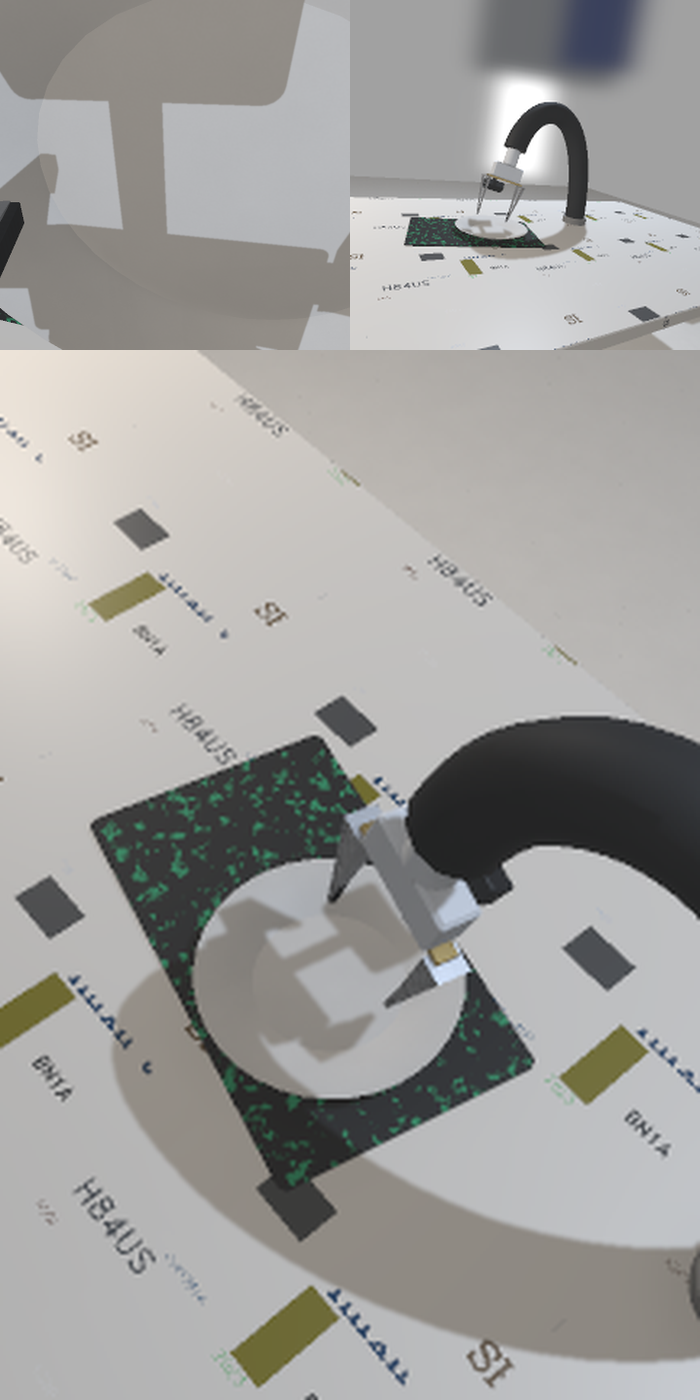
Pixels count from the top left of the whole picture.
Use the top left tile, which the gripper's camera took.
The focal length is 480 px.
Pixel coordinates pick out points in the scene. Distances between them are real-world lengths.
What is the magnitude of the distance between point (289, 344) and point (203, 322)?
1.32 inches

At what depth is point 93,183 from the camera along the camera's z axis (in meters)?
0.16

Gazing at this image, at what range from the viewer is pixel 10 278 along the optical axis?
7.35 inches

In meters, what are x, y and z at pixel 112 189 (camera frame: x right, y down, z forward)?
(-0.021, 0.005, 0.158)

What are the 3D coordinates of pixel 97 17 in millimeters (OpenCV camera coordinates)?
(-19, -39, 120)

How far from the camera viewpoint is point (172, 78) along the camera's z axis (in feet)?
0.41

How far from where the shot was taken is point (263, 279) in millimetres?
168

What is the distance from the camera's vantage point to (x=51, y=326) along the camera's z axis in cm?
19.8

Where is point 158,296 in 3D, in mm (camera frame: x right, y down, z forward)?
(-6, 47, 189)

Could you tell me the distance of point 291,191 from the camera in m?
0.14

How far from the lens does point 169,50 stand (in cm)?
12.1

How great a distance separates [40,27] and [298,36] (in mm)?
64

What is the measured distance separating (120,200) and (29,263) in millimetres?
50

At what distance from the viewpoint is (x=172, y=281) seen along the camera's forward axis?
18.1cm

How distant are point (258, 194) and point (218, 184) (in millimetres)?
12

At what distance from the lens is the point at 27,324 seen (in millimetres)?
198
